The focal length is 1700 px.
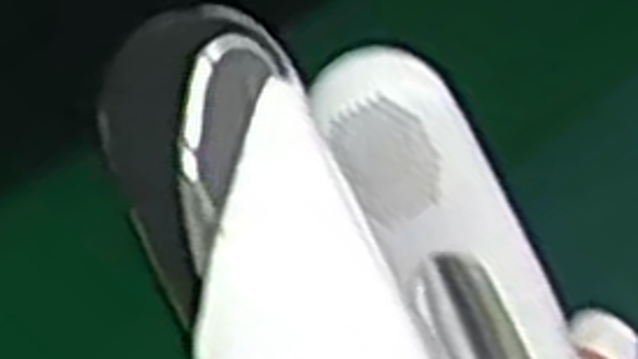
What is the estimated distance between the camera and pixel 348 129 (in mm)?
529

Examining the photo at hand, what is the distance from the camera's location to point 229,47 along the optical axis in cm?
41.3

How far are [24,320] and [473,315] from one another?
170 millimetres

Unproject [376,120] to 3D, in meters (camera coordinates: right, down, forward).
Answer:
(0.018, -0.018, 0.530)

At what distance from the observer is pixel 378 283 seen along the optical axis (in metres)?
0.395

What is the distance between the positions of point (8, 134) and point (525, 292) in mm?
185

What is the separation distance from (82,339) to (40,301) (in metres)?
0.020

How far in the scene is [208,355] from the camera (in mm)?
398

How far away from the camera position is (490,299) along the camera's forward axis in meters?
0.532

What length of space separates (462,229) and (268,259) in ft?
0.474

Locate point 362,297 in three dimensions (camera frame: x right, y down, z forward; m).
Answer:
(0.010, 0.027, 0.393)

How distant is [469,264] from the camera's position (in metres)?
0.531

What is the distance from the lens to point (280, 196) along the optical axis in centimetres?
39.8

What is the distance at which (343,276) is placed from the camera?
0.394 metres

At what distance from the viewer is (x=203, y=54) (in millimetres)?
418

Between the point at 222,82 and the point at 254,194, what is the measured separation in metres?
0.036

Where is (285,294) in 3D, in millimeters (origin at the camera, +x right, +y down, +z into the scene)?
(-8, 27, 396)
